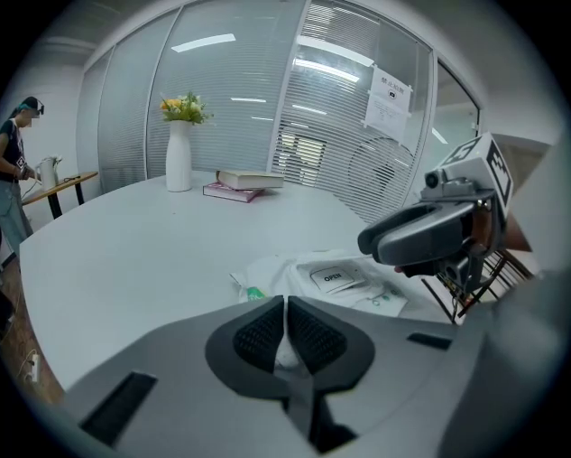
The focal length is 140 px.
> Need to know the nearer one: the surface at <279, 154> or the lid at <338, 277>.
The lid at <338, 277>
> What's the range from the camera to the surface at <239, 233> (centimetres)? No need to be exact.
Roughly 25 cm
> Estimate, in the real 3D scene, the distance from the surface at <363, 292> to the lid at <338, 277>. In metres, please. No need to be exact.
Roughly 0.03 m
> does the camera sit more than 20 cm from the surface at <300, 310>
Nope
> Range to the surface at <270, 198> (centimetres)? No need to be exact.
Roughly 49 cm
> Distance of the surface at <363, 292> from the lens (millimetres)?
Roughly 127 mm
